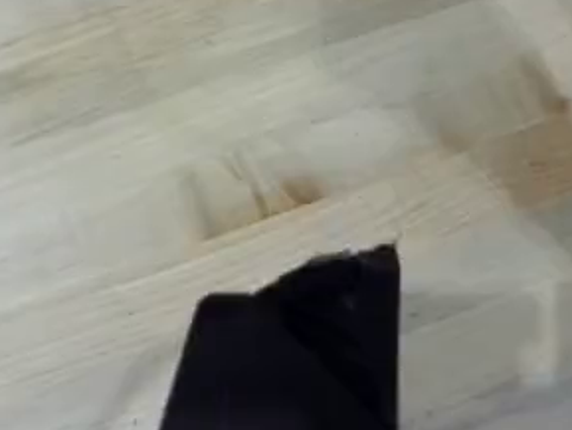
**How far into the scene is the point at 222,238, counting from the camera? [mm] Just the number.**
434

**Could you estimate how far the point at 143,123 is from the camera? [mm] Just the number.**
452

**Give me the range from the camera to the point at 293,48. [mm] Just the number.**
453

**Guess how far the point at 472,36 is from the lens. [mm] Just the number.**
445

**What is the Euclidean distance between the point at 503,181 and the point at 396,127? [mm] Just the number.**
73

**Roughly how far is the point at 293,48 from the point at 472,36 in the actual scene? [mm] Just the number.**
113

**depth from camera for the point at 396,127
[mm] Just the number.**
438

